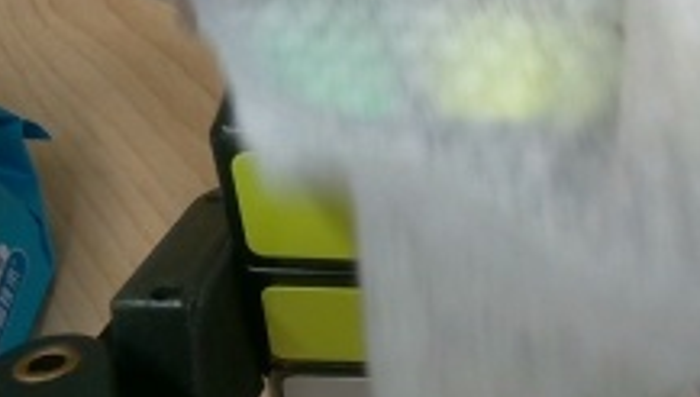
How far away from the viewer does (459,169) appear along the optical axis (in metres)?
0.06

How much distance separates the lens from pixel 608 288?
64mm

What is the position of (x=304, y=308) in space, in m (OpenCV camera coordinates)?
(-0.005, 0.013, 0.081)

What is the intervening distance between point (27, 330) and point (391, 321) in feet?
0.32

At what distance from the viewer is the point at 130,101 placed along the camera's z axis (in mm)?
187

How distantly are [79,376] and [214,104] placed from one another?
0.417ft

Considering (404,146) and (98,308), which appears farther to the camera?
(98,308)

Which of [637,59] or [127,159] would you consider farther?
[127,159]

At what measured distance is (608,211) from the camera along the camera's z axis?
0.06 metres

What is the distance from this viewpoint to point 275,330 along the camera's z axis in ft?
0.27

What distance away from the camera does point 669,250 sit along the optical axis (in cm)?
6.2

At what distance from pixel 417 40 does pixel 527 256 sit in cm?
2.3

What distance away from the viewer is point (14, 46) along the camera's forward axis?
0.20 m

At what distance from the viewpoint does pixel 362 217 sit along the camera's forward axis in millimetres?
68

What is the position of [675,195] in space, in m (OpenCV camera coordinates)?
(0.029, 0.000, 0.060)
